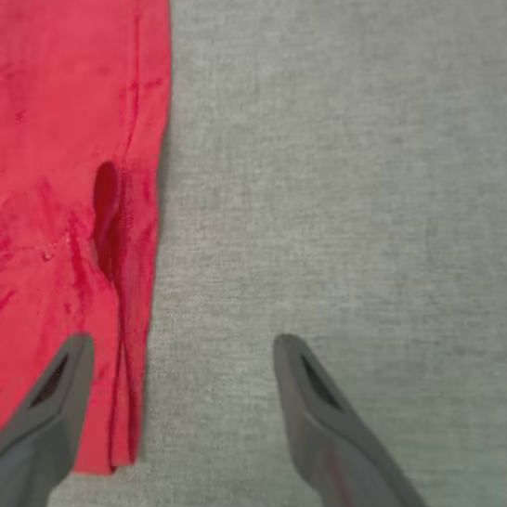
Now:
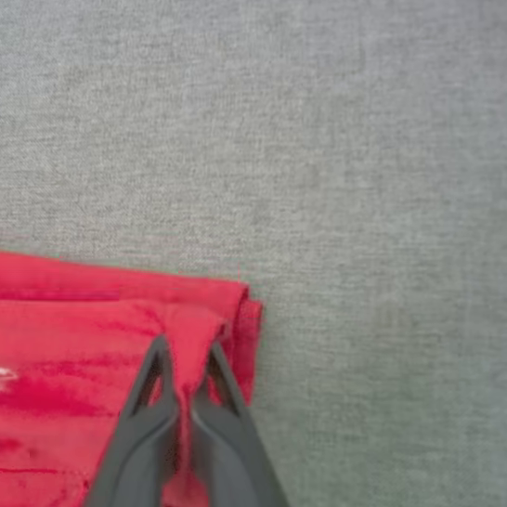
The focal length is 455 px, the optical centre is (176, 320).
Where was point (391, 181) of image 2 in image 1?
[283, 199]
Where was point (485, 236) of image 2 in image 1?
[366, 246]
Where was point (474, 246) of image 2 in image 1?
[356, 255]
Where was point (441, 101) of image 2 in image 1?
[326, 126]
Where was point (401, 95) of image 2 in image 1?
[292, 121]
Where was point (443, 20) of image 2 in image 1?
[329, 54]
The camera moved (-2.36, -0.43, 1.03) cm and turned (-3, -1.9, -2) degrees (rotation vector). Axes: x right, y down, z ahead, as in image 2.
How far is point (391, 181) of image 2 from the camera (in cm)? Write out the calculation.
Match in image 1: (283, 199)
Lens distortion: small
With the camera's turn undone = (283, 199) rotated by (3, 1.9, 2) degrees = (306, 176)
Shift in x = 306 - 391 = -85 px
Pixels from centre = 306 - 176 = 130 px
Depth = (focal length * move right - pixels from centre * move ahead) / shift = (455 * (-2.36) - 130 * 1.03) / (-85) = (-1073.8 - 133.9) / (-85) = -1207.7 / (-85) = 14.2 cm
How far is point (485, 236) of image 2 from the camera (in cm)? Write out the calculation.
Match in image 1: (366, 246)
Lens distortion: small
With the camera's turn undone = (366, 246) rotated by (3, 1.9, 2) degrees = (389, 227)
Shift in x = 389 - 485 = -96 px
Pixels from centre = 389 - 176 = 213 px
Depth = (focal length * move right - pixels from centre * move ahead) / shift = (455 * (-2.36) - 213 * 1.03) / (-96) = (-1073.8 - 219.39) / (-96) = -1293.19 / (-96) = 13.5 cm
